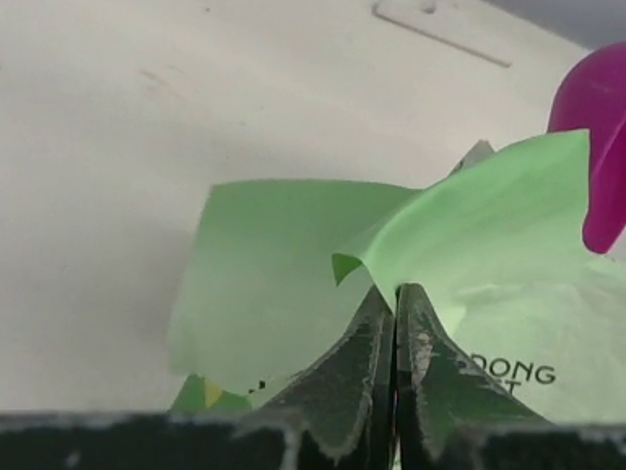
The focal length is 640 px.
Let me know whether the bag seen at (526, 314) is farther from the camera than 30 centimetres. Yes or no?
No.
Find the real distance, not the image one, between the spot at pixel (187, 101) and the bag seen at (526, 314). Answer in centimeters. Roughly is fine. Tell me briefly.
Around 38 centimetres.
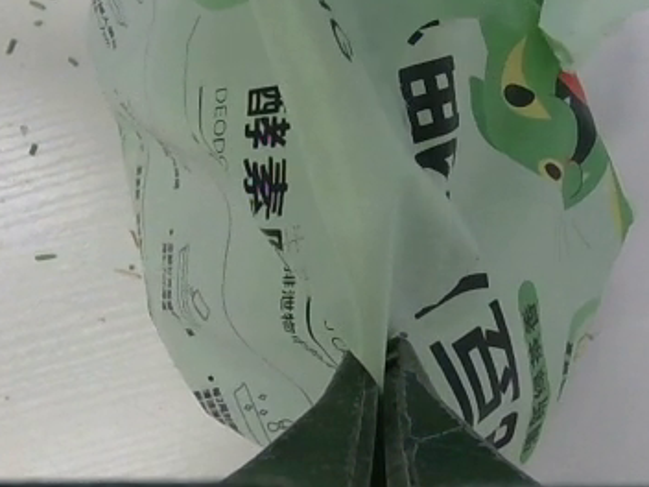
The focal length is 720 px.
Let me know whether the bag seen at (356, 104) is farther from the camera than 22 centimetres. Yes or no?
No.
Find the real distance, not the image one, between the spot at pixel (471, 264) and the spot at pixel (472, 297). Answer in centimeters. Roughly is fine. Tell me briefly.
Around 1 centimetre.
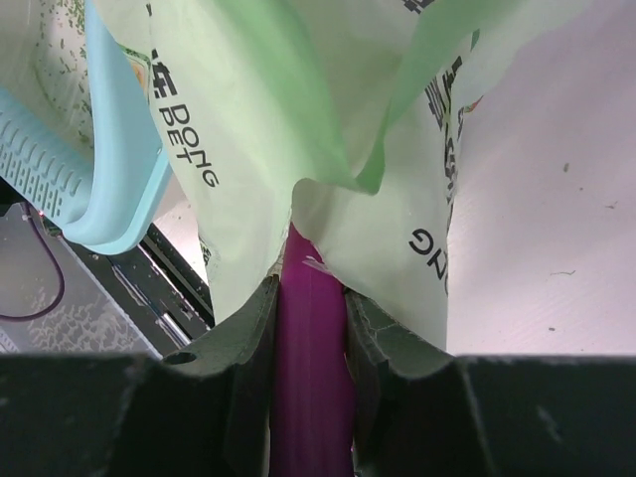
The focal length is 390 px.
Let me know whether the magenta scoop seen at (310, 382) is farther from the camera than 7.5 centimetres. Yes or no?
Yes.
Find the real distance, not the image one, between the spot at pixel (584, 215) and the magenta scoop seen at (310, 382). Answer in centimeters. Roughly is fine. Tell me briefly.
Around 27 centimetres.
